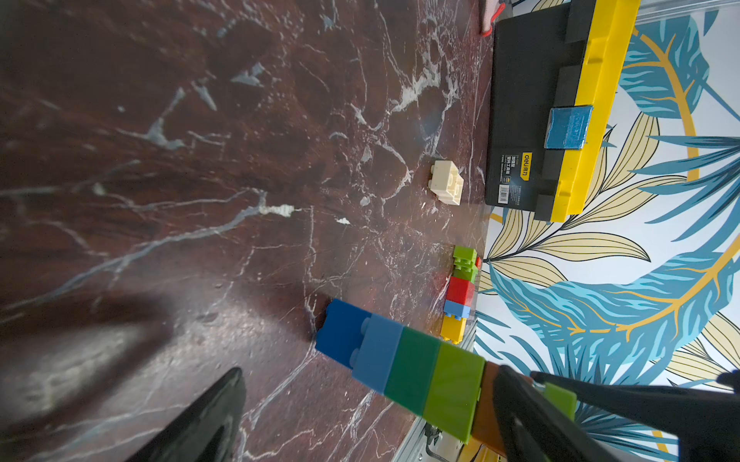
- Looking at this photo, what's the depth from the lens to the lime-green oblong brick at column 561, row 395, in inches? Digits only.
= 3.9
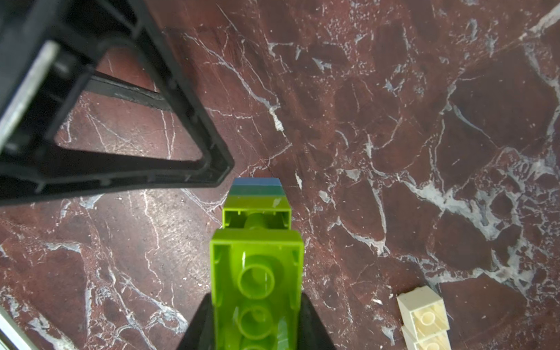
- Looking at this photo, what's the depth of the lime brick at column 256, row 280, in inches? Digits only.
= 3.2
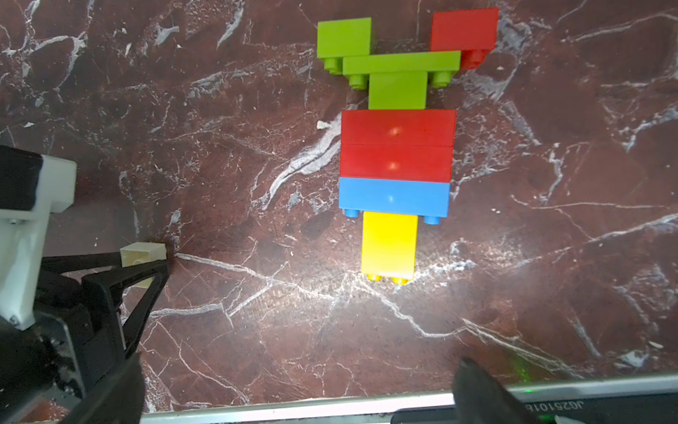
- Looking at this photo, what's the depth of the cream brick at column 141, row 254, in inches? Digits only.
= 10.3
